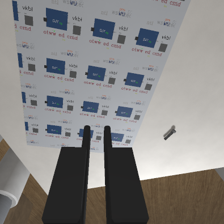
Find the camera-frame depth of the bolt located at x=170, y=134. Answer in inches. 11.8 in
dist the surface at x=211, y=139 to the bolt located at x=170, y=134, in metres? 0.095 m
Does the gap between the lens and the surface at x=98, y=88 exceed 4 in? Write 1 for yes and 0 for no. 1
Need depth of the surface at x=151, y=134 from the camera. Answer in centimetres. 30.3 cm
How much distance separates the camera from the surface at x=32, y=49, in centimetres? 19.9 cm
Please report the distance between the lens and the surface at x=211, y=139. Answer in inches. 12.7 in
